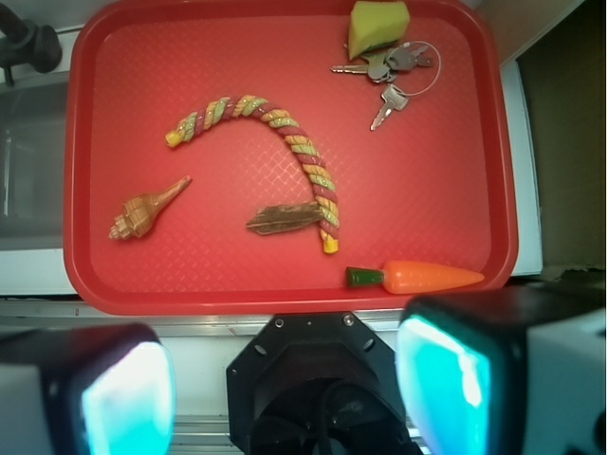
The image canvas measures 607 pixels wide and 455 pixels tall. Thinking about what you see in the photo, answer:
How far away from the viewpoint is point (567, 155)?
0.27 metres

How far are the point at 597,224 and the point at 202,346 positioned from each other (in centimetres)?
35.9

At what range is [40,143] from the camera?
292 millimetres

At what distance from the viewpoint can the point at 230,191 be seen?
0.28 m

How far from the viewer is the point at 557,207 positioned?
28.1cm

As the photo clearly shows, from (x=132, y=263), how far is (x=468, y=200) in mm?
318

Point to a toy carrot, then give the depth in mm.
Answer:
(417, 277), 268 mm

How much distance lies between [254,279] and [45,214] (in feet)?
0.70

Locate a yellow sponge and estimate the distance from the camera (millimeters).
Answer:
(378, 25), 266 millimeters

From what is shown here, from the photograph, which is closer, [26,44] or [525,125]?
[26,44]

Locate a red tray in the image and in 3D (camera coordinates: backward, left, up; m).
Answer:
(96, 275), at (-0.276, 0.174, -0.039)

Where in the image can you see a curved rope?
(302, 144)

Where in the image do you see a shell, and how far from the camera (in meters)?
(145, 213), 0.259 meters

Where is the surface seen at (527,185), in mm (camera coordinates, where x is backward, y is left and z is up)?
(-300, -242, 47)

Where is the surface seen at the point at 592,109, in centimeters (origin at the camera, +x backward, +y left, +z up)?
(-23.3, -25.8, 10.4)

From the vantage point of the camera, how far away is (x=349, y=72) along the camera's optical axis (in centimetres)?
29.4

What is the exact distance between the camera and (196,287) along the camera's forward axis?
27.8 centimetres

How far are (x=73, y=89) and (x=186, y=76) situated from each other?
0.350 feet

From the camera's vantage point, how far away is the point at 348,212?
0.941 feet

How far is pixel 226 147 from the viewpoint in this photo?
287 mm

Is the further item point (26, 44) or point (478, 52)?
point (478, 52)
